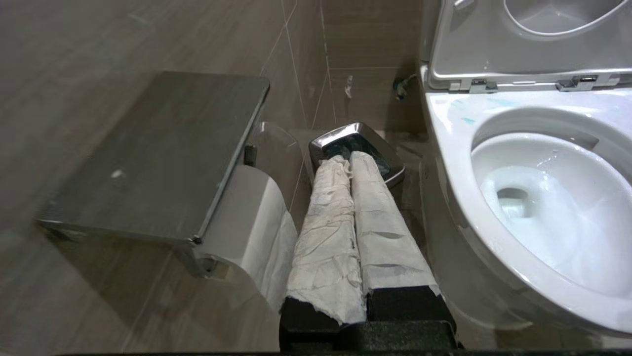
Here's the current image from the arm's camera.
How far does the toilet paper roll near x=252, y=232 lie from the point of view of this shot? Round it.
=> about 31 cm
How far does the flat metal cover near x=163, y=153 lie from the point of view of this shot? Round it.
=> about 24 cm
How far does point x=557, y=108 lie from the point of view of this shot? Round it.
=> about 61 cm
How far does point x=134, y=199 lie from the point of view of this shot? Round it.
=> about 21 cm
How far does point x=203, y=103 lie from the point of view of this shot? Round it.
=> about 27 cm
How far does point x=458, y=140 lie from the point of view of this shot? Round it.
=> about 60 cm
